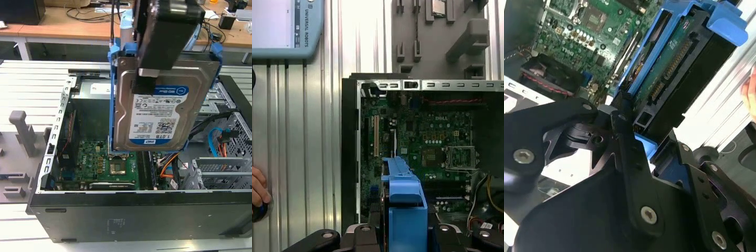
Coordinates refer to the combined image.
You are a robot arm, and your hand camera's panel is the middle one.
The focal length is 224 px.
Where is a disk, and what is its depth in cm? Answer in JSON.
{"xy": [405, 215], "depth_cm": 12.3}
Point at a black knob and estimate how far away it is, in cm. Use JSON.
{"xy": [252, 216], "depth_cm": 43.5}
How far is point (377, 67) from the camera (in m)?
0.498
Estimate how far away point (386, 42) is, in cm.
50.0
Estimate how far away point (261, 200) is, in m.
0.449
